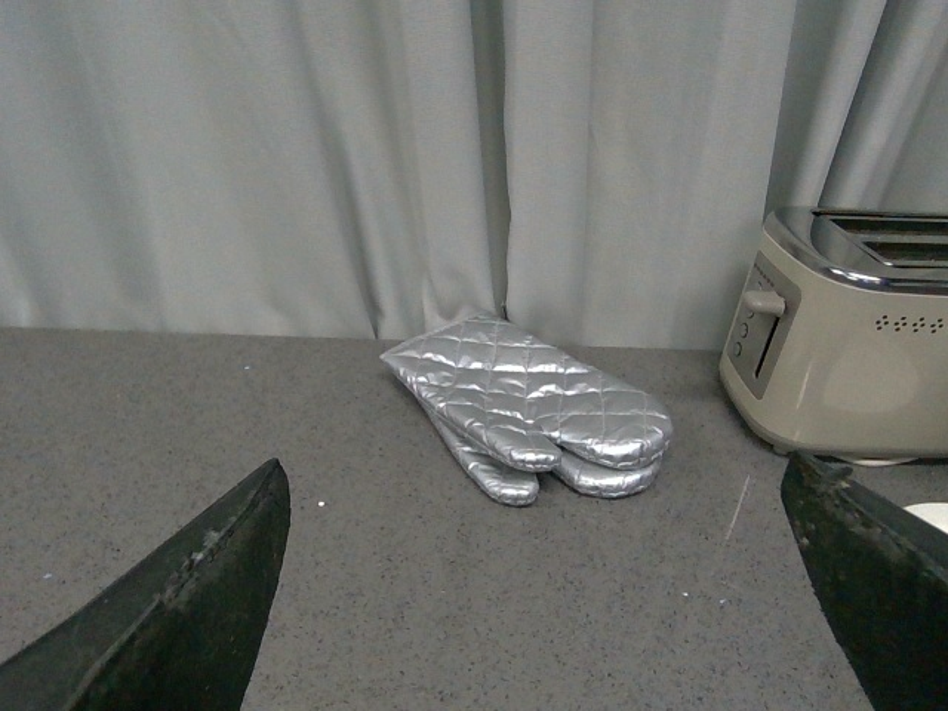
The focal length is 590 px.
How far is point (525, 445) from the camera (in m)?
0.47
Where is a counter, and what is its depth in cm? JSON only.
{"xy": [387, 579], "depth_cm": 41.6}
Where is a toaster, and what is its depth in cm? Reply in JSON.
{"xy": [845, 334], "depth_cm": 45.5}
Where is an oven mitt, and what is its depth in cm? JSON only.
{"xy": [533, 416], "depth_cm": 52.9}
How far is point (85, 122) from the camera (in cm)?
57.6
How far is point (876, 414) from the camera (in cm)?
48.9
